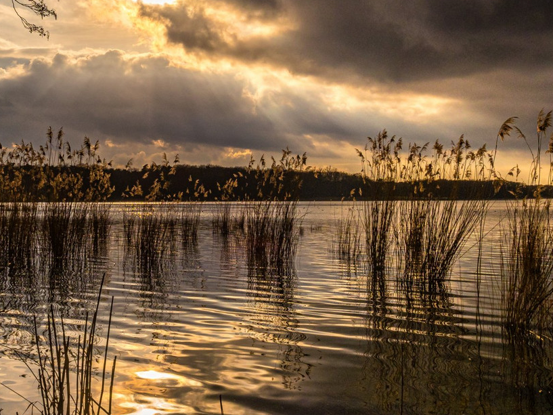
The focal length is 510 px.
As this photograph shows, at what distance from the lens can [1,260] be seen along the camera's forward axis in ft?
27.2

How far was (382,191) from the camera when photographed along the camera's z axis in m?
7.99

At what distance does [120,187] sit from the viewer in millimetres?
48098

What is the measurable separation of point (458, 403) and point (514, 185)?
382cm

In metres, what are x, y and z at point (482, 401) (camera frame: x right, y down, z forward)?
(1.17, 1.11, 3.27)

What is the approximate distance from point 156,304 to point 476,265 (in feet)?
19.2

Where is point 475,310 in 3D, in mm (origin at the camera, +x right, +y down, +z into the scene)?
(2036, 1049, 5779)

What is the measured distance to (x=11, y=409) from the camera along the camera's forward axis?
2.63 m

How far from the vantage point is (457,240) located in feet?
23.6

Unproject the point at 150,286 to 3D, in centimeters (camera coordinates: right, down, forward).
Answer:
(-167, 103, 663)

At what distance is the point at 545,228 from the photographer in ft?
16.7

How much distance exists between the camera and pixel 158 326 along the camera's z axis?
4628mm

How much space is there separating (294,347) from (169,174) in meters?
11.1

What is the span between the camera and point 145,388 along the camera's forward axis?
10.1ft

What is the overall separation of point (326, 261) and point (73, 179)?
5.63 meters

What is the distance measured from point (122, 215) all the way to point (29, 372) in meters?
22.2

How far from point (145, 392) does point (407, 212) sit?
18.7 ft

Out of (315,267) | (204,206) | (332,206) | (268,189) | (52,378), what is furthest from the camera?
(332,206)

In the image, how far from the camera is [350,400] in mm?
3149

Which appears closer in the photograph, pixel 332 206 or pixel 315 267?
pixel 315 267

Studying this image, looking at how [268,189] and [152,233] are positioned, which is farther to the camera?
[268,189]

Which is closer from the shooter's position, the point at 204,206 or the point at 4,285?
the point at 4,285

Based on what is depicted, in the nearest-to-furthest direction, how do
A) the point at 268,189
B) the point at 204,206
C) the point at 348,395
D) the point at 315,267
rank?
1. the point at 348,395
2. the point at 315,267
3. the point at 268,189
4. the point at 204,206
